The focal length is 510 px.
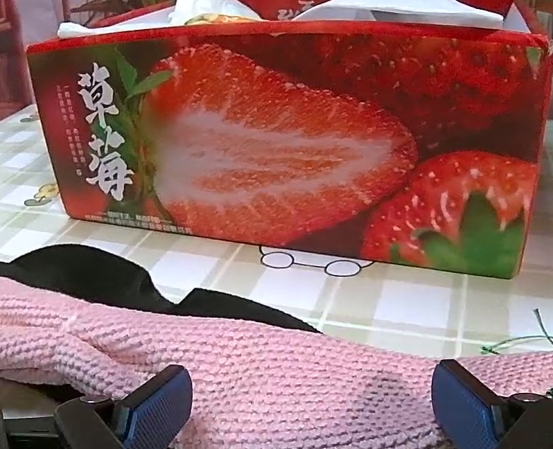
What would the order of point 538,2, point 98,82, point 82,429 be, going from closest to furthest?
point 82,429 < point 98,82 < point 538,2

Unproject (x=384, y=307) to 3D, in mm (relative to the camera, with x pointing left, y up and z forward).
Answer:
(-53, -40, 248)

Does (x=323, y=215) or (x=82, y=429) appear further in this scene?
(x=323, y=215)

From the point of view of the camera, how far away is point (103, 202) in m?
0.334

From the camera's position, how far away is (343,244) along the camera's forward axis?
28.1cm

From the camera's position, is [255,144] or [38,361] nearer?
[38,361]

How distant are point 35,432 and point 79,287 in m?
0.194

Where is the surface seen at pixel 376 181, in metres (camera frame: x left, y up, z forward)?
(-0.049, 0.022, 0.253)

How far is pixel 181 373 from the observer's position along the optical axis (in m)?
0.125

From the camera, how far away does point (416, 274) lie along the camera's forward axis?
0.875 ft

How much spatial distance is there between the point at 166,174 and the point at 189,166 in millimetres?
19

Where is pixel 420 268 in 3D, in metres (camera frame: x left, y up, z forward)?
(-0.077, -0.023, 0.271)

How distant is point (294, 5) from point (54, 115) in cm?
24.0

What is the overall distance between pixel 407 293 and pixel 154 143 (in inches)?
6.43

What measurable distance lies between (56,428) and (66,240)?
0.888 feet

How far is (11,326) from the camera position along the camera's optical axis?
0.206 metres

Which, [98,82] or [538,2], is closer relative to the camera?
[98,82]

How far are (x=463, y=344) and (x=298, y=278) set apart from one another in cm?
9.5

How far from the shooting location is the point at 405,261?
0.272m

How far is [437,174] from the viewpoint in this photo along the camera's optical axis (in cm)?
23.9

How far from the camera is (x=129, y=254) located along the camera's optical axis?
0.311 metres

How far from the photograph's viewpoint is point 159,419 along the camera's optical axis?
4.27 inches

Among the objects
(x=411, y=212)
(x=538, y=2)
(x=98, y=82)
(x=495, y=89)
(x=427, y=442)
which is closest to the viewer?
(x=427, y=442)
